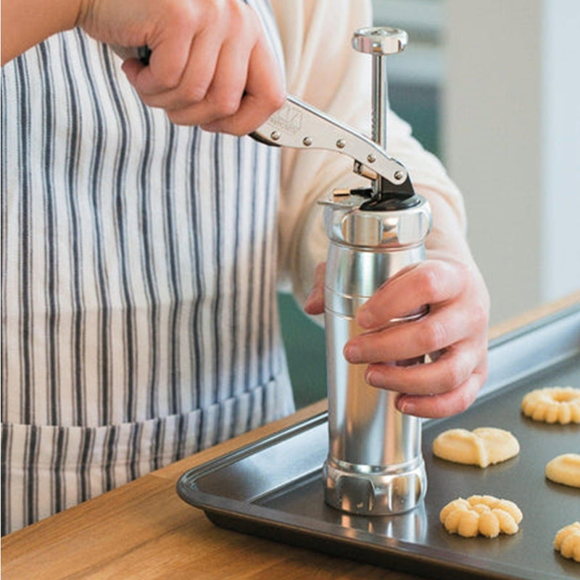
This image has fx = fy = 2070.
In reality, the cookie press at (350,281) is 2.2 in wide.
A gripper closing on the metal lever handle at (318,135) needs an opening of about 0.7 in.
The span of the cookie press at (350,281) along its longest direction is 10.8 in.
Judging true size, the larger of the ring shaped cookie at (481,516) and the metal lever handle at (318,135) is the metal lever handle.
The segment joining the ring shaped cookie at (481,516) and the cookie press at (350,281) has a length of 6.0 in.
